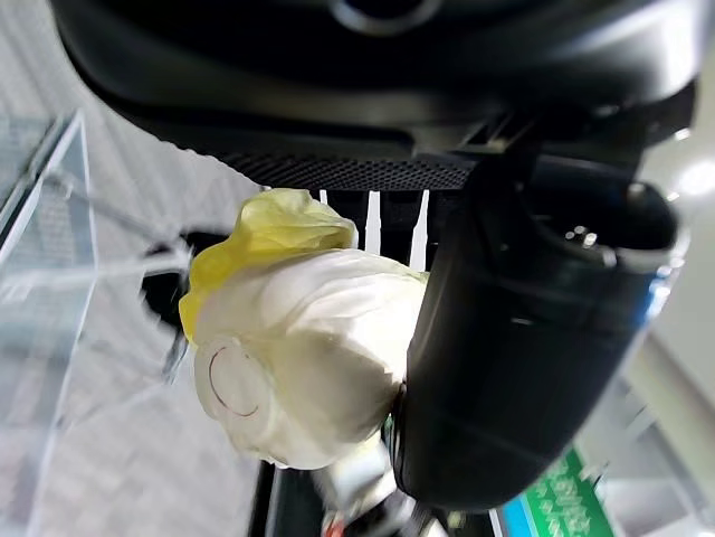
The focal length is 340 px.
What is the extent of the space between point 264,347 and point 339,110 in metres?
0.066

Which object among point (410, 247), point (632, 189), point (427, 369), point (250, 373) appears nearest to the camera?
point (632, 189)

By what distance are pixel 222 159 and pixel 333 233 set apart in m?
0.051

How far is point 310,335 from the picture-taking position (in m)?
0.092

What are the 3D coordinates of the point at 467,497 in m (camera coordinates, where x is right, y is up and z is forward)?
(0.021, -0.050, 0.079)

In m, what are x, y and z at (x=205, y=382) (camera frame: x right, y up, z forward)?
(-0.051, -0.029, 0.100)

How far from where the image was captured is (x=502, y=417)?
0.062 meters

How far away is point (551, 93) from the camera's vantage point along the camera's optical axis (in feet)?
0.147

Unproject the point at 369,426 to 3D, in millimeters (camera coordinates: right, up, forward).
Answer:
(-2, -39, 93)

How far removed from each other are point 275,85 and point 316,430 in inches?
3.21

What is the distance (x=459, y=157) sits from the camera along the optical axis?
0.191 feet

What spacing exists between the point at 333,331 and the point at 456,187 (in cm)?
4.9

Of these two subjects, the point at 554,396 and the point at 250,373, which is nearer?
the point at 554,396

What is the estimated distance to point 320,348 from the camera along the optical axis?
9.1 cm

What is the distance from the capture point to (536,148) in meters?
0.049

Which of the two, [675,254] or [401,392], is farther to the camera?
[401,392]

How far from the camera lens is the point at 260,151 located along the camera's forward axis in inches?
2.36

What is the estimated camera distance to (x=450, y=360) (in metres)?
0.062

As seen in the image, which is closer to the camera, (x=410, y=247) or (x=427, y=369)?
(x=427, y=369)

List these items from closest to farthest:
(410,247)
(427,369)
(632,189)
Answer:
(632,189), (427,369), (410,247)

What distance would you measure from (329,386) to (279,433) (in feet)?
0.071

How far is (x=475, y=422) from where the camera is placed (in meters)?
0.065

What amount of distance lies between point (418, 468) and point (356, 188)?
0.067 metres
